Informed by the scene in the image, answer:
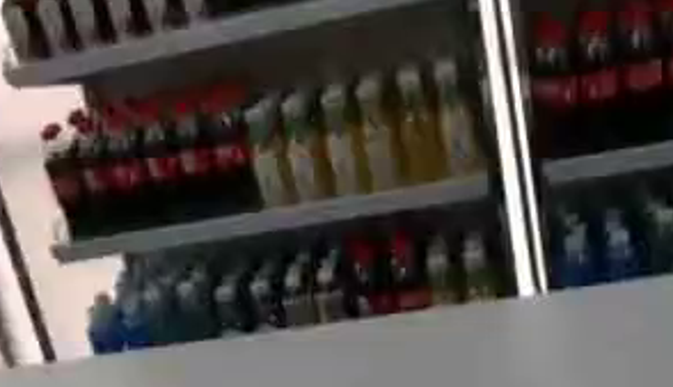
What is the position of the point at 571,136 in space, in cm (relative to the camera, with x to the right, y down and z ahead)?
(41.0, -9.8, 133.4)

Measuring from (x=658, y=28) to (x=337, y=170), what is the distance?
0.60m

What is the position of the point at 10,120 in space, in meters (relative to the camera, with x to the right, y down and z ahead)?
(-0.929, -0.205, 2.186)

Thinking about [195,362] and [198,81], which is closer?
[195,362]

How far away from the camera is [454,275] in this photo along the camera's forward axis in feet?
4.67

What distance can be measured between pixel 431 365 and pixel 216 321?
104.2 centimetres

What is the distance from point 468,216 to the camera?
5.102 feet

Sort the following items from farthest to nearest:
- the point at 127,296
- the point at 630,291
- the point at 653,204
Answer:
the point at 127,296, the point at 653,204, the point at 630,291

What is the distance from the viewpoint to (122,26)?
1478 mm

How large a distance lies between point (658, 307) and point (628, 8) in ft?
2.96

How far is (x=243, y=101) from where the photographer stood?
1.51m

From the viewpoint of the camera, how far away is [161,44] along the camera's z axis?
4.672ft

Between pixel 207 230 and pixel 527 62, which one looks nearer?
pixel 527 62

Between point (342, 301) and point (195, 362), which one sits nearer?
point (195, 362)

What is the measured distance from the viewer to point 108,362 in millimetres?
695

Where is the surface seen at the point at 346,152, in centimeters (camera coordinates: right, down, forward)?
(1.9, -7.3, 141.4)

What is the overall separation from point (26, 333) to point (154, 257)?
0.85 metres

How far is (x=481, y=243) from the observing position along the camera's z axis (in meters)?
1.46

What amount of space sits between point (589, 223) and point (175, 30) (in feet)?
2.85

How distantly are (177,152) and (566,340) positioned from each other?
1.06 meters

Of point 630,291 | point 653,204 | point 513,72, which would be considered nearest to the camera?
point 630,291

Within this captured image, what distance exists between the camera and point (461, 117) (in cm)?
136.7

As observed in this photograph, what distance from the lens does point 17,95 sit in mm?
2163
